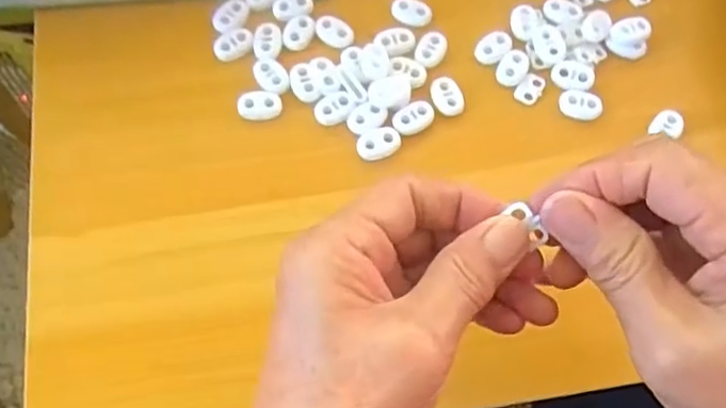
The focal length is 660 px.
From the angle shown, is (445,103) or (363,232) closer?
(363,232)

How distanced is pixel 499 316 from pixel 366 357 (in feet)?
0.245

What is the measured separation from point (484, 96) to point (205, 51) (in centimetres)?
15.2

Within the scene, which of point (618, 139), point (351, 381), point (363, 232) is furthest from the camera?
point (618, 139)

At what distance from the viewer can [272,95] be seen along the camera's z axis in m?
0.347

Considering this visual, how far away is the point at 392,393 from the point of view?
0.191 m

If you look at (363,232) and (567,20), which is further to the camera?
(567,20)

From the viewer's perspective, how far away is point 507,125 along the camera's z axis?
0.351 metres

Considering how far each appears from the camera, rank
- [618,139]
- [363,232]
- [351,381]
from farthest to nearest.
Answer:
[618,139]
[363,232]
[351,381]

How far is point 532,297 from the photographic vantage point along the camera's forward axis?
24.2cm

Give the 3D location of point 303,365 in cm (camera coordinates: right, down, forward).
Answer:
(-1.8, 4.9, 20.0)

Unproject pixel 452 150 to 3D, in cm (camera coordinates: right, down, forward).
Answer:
(4.7, -2.8, 34.3)

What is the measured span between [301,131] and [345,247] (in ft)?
0.466

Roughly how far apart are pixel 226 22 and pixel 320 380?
9.21 inches

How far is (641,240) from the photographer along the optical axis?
214 millimetres

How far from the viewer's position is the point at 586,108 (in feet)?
1.144

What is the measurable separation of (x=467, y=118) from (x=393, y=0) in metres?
0.082

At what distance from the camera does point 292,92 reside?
1.143 feet

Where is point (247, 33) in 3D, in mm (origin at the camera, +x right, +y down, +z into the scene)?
(-62, -92, 360)

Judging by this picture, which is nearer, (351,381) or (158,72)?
(351,381)

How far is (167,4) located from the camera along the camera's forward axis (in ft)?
1.196

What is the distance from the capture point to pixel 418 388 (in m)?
0.195

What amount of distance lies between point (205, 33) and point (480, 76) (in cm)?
15.1
